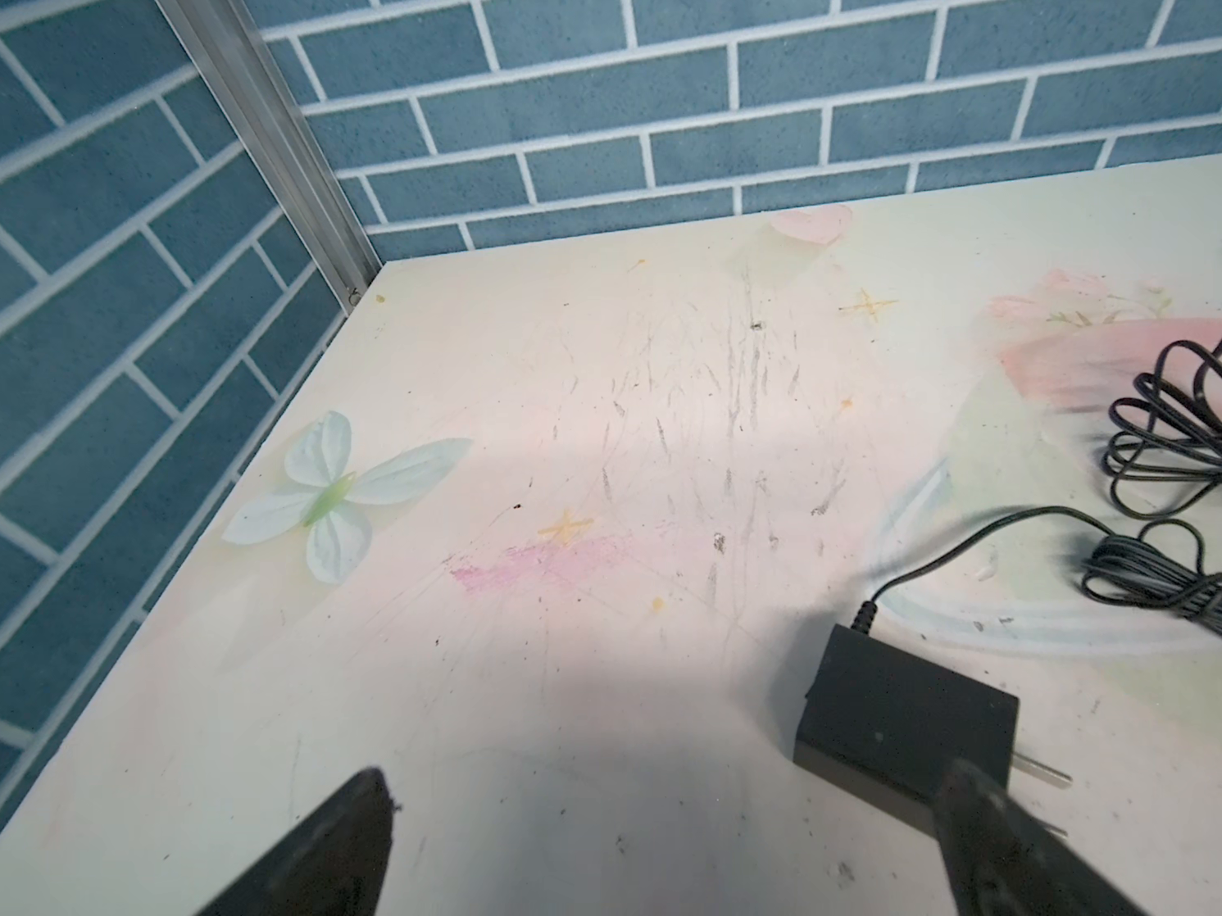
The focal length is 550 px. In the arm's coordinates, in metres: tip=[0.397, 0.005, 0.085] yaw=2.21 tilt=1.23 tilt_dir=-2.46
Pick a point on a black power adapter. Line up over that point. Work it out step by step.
Black power adapter: pixel (906, 720)
Going straight down, the gripper lands at: (690, 882)
Error right in the picture ≈ 0.060 m
Error up in the picture ≈ 0.027 m
Picture right, in the arm's axes = (cos(yaw), sin(yaw)) = (cos(2.21), sin(2.21)) = (-0.597, 0.803)
Picture up, in the arm's axes = (-sin(yaw), cos(yaw)) = (-0.803, -0.597)
Move = error right × picture right + error up × picture up = 0.060 × (-0.597, 0.803) + 0.027 × (-0.803, -0.597) = (-0.058, 0.032) m
New position = tip + move = (0.397, 0.005) + (-0.058, 0.032) = (0.339, 0.037) m
Distance to move = √((-0.058)² + 0.032²) = 0.066 m
Lined up to begin with (within 0.02 m)? 0.066 ≥ 0.02, so no
